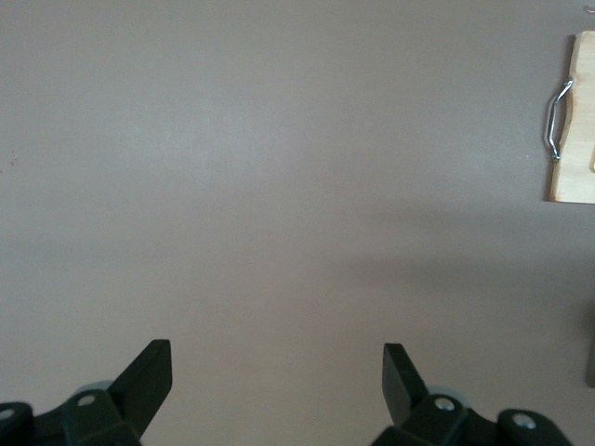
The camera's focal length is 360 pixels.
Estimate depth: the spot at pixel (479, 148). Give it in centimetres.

54.2 centimetres

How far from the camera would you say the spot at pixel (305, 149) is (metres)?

0.556 metres

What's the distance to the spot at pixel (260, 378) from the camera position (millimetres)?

618 millimetres

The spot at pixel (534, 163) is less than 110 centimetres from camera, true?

yes

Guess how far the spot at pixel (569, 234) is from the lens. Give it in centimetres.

55.4 centimetres

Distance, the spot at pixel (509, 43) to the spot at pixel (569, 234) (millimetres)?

303 millimetres

